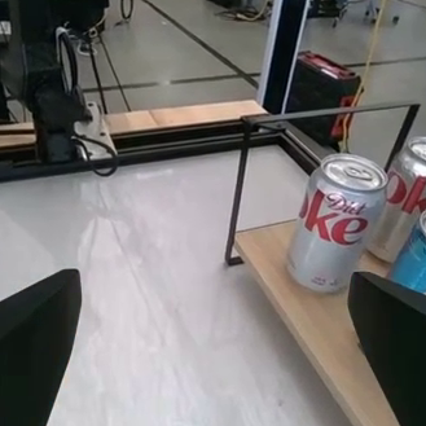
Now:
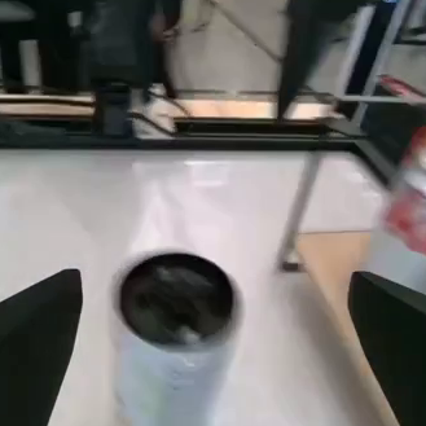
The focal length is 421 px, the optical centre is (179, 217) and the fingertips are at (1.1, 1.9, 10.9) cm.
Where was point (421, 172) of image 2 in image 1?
[322, 177]
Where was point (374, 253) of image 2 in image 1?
[298, 240]
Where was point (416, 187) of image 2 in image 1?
[320, 189]
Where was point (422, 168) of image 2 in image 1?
[323, 173]
